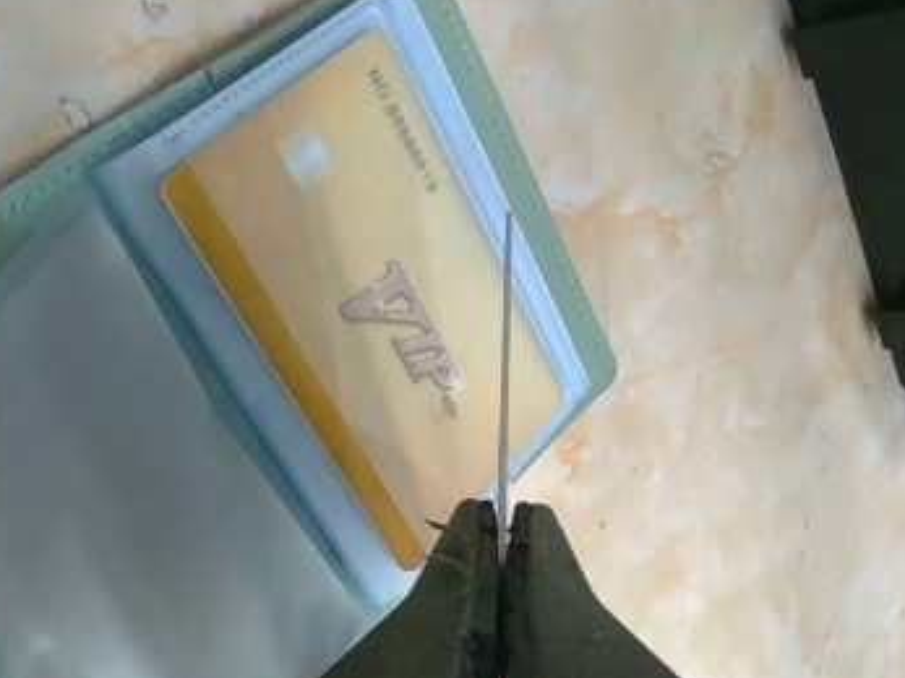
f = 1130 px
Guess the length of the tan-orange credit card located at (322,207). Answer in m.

0.081 m

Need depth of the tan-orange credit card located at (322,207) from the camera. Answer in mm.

194 mm

